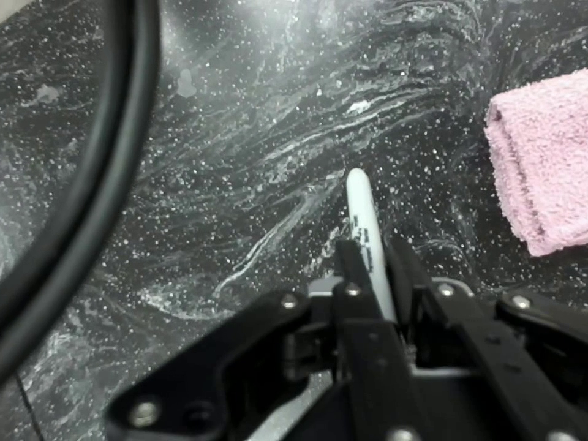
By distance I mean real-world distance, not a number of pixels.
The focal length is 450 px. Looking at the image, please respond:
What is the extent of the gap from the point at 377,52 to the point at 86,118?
18.0cm

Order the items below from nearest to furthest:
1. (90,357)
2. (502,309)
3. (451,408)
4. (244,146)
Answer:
1. (451,408)
2. (502,309)
3. (244,146)
4. (90,357)

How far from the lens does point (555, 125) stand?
20.3 centimetres

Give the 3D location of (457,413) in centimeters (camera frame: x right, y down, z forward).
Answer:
(3.1, 3.7, 8.5)

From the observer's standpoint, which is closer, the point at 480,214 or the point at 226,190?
the point at 480,214

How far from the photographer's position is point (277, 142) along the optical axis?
0.834 ft

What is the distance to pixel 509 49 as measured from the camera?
0.228m

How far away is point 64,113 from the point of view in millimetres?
281

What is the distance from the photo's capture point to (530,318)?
0.378 ft

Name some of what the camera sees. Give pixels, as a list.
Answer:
- sharpie (361, 201)

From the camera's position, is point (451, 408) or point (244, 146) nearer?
point (451, 408)

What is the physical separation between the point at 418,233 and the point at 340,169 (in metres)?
0.054

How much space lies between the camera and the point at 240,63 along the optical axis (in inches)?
10.13

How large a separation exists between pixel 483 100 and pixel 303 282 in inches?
5.30

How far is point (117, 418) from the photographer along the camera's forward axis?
8.0 centimetres

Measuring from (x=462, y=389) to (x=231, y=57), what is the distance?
0.222 metres

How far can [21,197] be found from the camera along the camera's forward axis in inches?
11.41

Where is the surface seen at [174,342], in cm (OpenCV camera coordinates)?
(-7.3, 7.4, 27.1)
